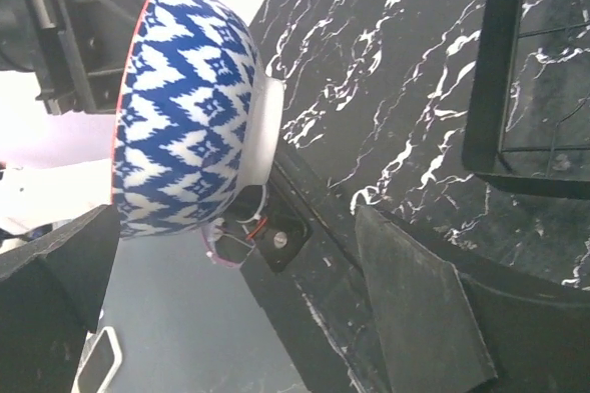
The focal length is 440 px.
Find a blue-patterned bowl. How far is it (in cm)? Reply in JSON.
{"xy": [190, 87], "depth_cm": 14.5}
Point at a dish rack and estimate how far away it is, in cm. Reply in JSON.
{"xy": [565, 133], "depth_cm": 30.9}
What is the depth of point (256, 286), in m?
0.52
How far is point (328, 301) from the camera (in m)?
0.43
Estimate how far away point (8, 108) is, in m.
0.67
